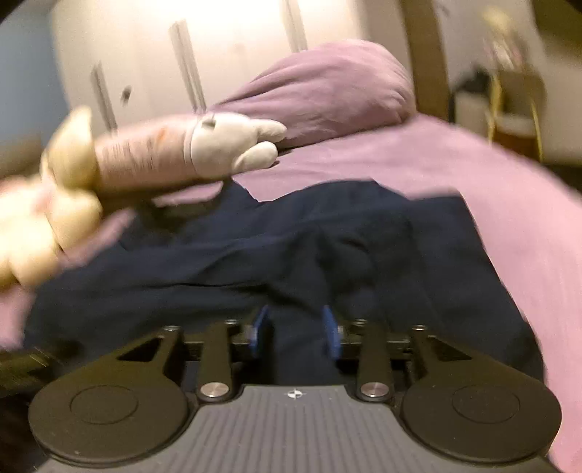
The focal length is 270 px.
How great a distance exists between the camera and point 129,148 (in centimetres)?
48.0

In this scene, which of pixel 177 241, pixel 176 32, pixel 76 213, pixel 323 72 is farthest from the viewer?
pixel 176 32

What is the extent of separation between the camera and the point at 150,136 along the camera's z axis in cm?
48.0

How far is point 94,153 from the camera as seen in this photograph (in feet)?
1.510

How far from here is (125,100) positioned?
1.600m

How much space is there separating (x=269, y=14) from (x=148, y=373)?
207.9cm

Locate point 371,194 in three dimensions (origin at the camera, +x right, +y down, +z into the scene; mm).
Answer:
(74, -51, 252)

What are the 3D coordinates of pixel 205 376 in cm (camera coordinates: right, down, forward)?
(-2.3, 3.3, 6.1)

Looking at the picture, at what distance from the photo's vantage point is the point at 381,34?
8.294ft

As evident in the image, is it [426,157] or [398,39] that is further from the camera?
[398,39]

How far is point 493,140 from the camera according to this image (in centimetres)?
137.9

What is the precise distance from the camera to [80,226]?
17.68 inches

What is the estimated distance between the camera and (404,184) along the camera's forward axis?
0.319 m

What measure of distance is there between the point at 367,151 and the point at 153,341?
1.511 feet

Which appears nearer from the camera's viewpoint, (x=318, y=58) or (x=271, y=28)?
(x=318, y=58)

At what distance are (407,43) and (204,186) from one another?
365.1cm

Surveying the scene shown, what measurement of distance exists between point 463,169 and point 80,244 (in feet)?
2.391
